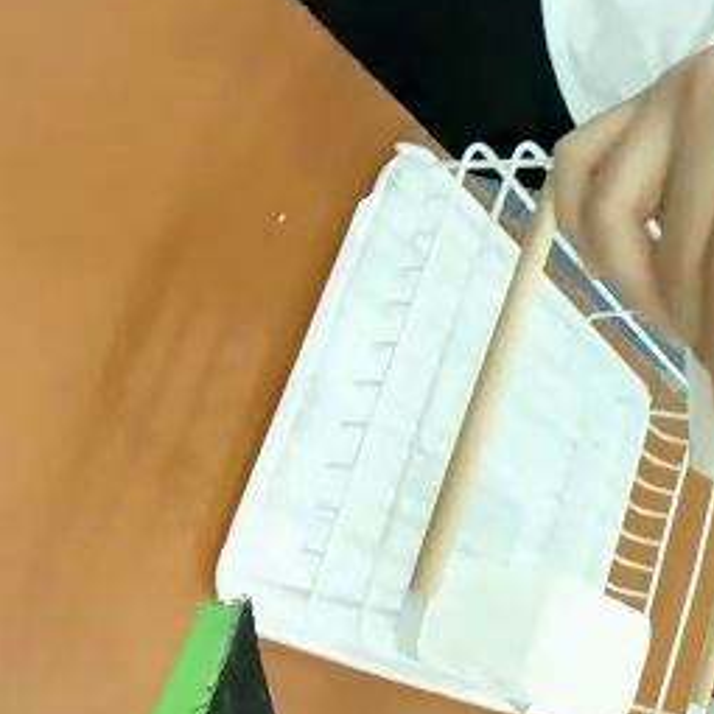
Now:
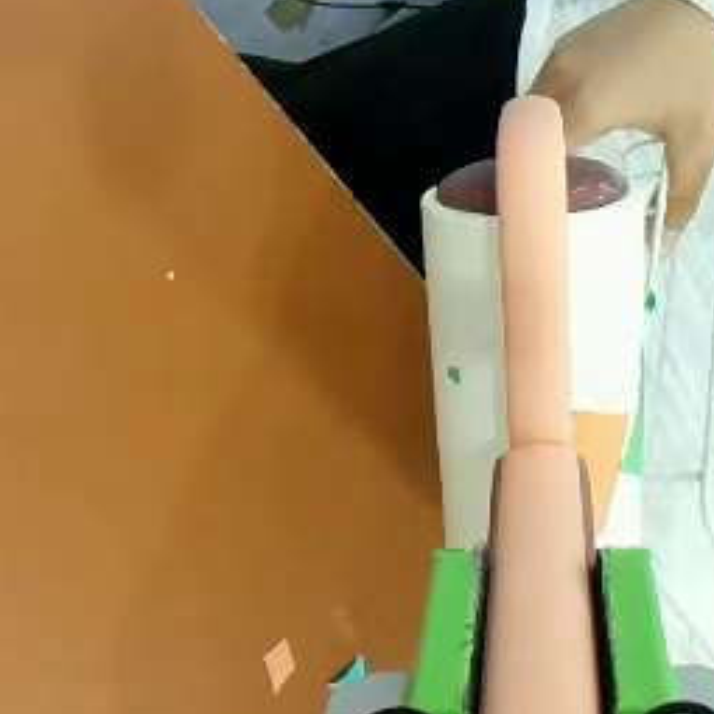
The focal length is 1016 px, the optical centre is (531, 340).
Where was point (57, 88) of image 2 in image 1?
[171, 59]
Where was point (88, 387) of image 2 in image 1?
[220, 311]
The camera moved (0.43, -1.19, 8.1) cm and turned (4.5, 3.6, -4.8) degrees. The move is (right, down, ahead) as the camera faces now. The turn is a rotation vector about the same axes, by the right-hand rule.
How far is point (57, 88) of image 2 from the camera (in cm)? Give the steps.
In image 1: (171, 59)
Lens distortion: too large to triangulate
Depth by eye ≈ 41.1 cm
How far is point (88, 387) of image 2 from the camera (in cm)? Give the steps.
In image 1: (220, 311)
Lens distortion: too large to triangulate
Depth by eye ≈ 44.1 cm
